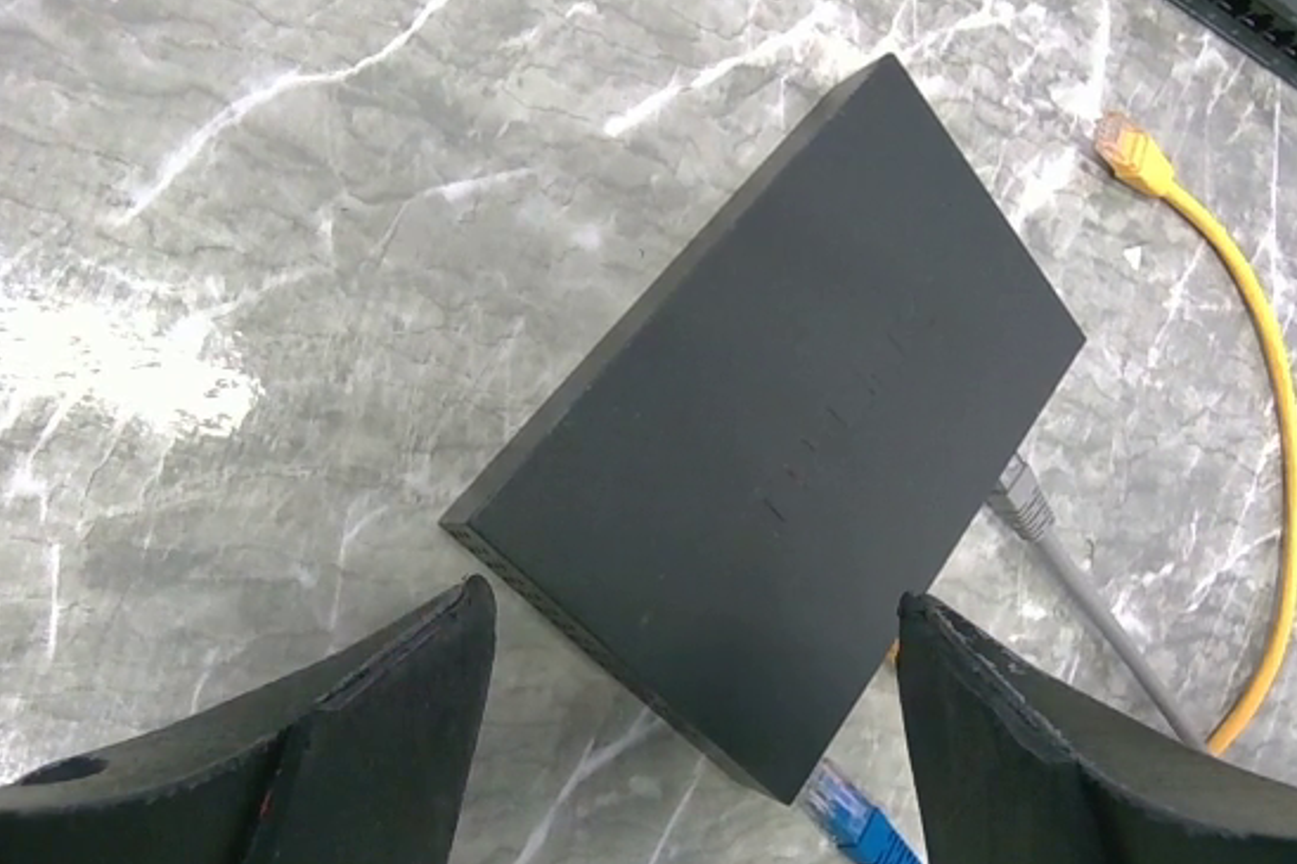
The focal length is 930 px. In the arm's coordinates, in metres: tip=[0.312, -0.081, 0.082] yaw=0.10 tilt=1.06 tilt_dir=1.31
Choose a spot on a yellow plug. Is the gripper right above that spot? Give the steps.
Yellow plug: pixel (1125, 147)
Going straight down, the gripper lands at: (584, 599)
Error right in the image ≈ 0.192 m
Error up in the image ≈ 0.147 m
Image right, in the arm's axes = (cos(yaw), sin(yaw)) = (cos(0.10), sin(0.10)) = (0.995, 0.100)
Image up, in the arm's axes = (-sin(yaw), cos(yaw)) = (-0.100, 0.995)
Move = error right × image right + error up × image up = 0.192 × (0.995, 0.100) + 0.147 × (-0.100, 0.995) = (0.176, 0.165) m
Goal = tip + move = (0.312, -0.081) + (0.176, 0.165) = (0.488, 0.084) m
Length of the move = √(0.176² + 0.165²) = 0.241 m
Lined up (within 0.02 m)? 0.241 ≥ 0.02, so no
